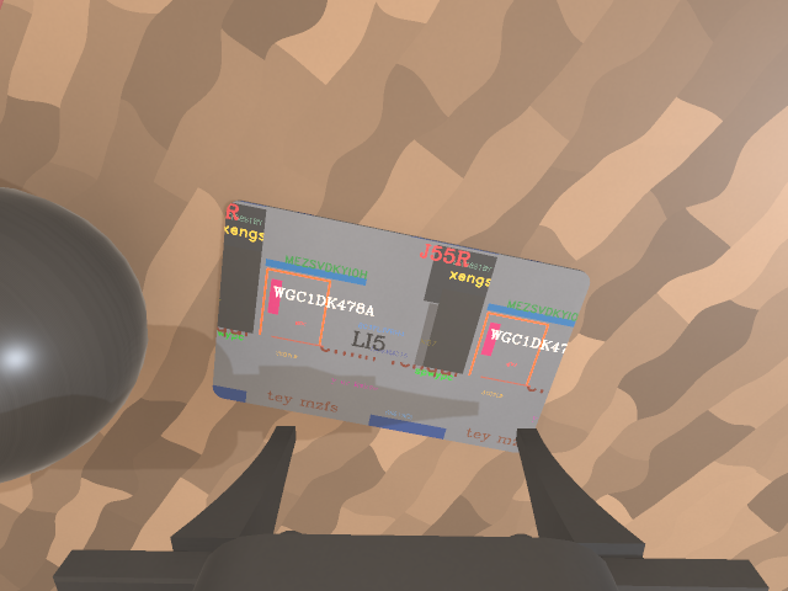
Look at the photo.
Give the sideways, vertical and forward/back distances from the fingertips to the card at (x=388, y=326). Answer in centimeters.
left: 0.4, up: 2.4 and forward: 1.0

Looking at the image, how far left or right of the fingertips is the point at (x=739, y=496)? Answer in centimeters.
right: 9.5

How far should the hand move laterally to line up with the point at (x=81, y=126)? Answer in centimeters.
left: 7.1

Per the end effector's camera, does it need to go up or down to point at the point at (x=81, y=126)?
up

